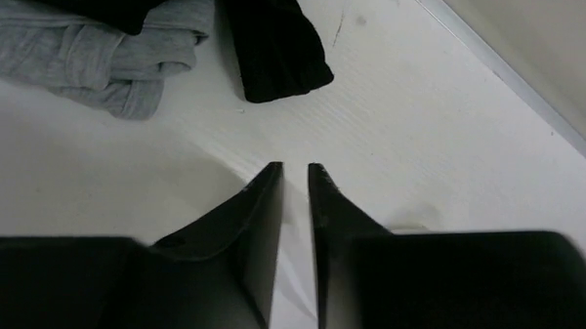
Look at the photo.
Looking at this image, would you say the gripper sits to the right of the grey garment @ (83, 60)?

Yes

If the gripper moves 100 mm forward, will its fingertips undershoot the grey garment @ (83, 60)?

No

